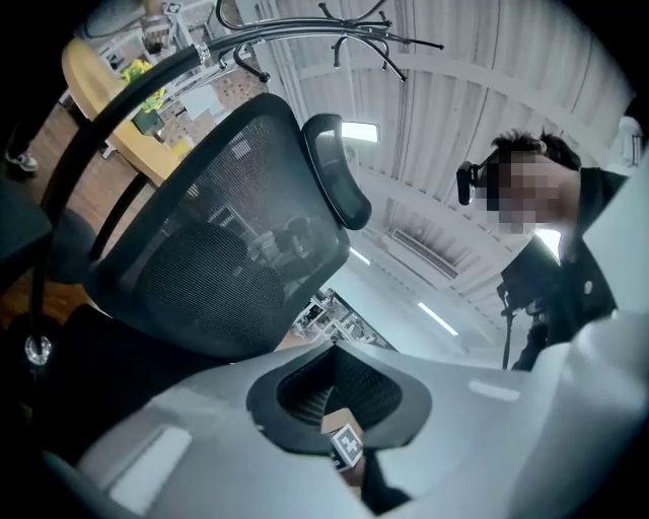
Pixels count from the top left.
**Question:** From this vantage point, how far off is the point at (309, 268)? Answer in a sentence.
**Answer:** The distance between the camera and the point at (309, 268) comes out to 40.8 cm.

**Question:** In terms of distance to the camera, which is greater: the point at (281, 184) or the point at (327, 251)? Use a full sentence.
**Answer:** In terms of distance to the camera, between the point at (281, 184) and the point at (327, 251) the larger belongs to the point at (327, 251).

**Question:** Of the point at (444, 266) and the point at (292, 141), which sits deeper in the scene? Use a full sentence.
**Answer:** As for the point at (444, 266) and the point at (292, 141), the farther away is the point at (444, 266).

**Question:** how far apart the point at (409, 190) and the point at (327, 251)
Use a full sentence.
**Answer:** A straight line from the point at (409, 190) to the point at (327, 251) would be 230.0 cm long.

**Question:** Quick one: depth of the point at (307, 200)? Tell me briefly.
**Answer:** The point at (307, 200) sits 35.0 cm from the camera.

**Question:** Judging from the image, how far is the point at (292, 141) from the point at (309, 268)? Use a full sentence.
**Answer:** Going straight from the point at (292, 141) to the point at (309, 268) covers 30.6 cm.

**Question:** From where this photo was taken, how far away is the point at (409, 190)? Use a full sentence.
**Answer:** The estimated depth of the point at (409, 190) from the camera is 205.7 cm.

